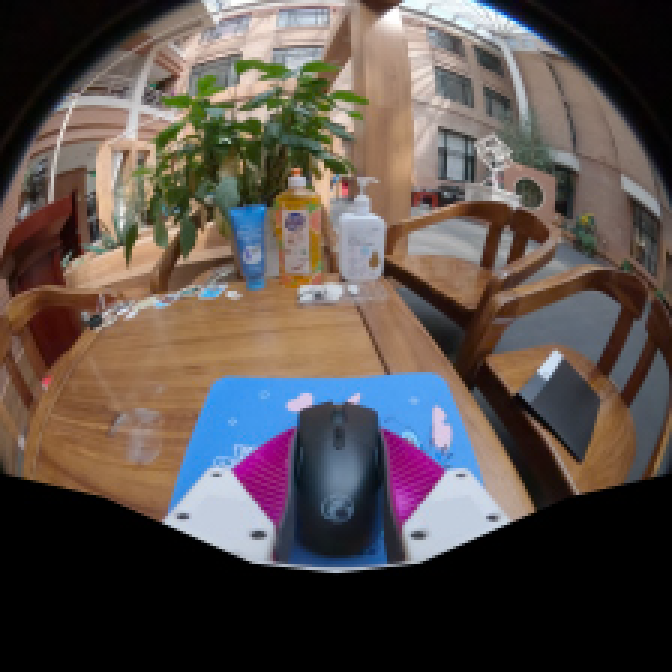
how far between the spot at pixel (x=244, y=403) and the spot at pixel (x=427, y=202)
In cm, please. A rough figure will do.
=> 673cm
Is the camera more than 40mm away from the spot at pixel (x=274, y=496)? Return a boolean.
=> true
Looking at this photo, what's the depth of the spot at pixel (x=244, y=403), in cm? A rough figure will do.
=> 25cm
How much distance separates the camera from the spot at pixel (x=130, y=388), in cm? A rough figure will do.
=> 26cm
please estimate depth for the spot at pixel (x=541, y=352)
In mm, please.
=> 565mm
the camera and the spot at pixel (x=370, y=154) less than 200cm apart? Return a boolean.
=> true
